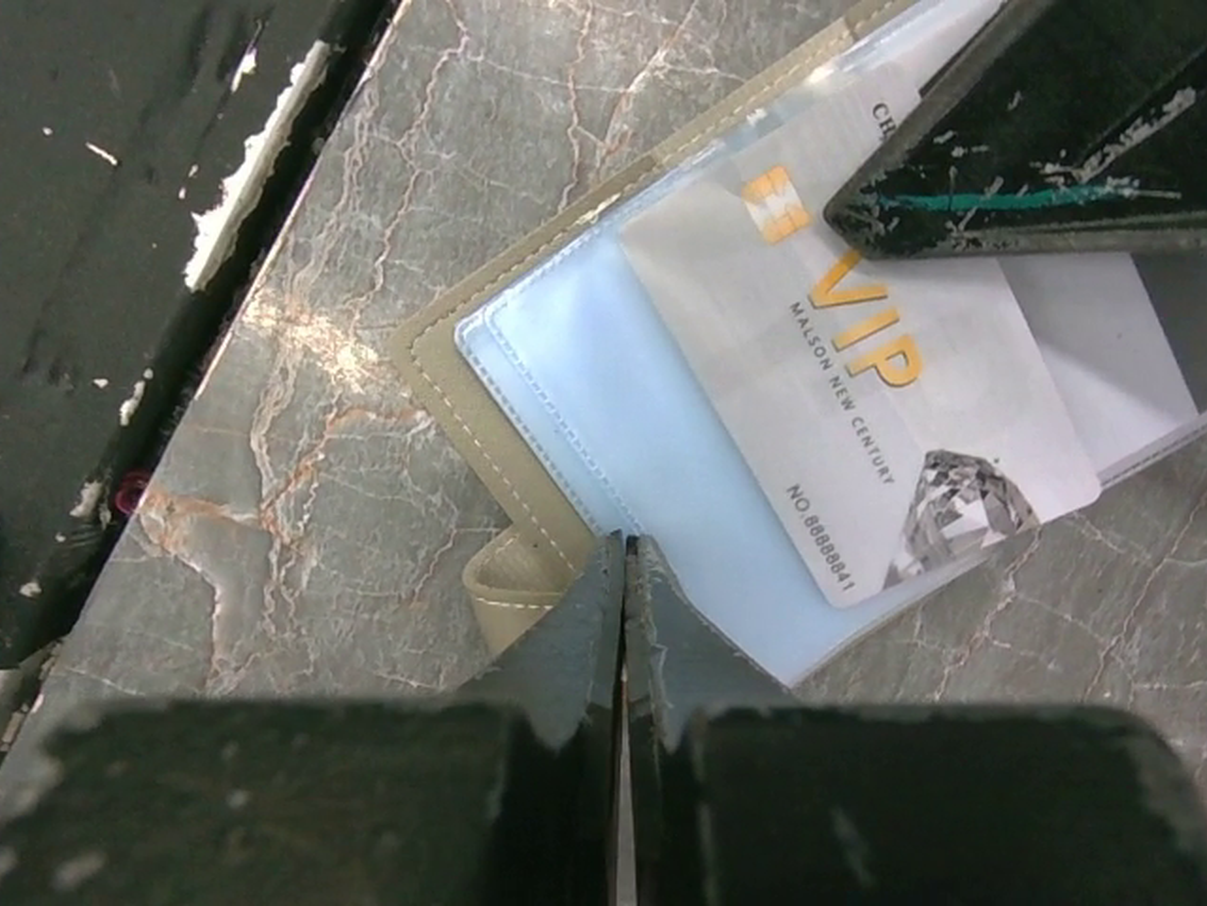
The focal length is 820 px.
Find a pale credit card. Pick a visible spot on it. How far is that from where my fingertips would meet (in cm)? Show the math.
Where the fingertips would meet: at (622, 547), depth: about 15.0 cm
Pale credit card: at (866, 359), depth: about 14.5 cm
Forward = object depth - fingertip depth = 14.5 - 15.0 = -0.5 cm
Right of the fingertips: about 4.3 cm
Down from the fingertips: about -3.4 cm
Straight-line distance = sqrt(forward^2 + right^2 + down^2) = sqrt((-0.5)^2 + 4.3^2 + (-3.4)^2) = 5.5 cm
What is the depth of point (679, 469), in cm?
15.2
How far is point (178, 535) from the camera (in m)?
0.15
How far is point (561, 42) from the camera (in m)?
0.14
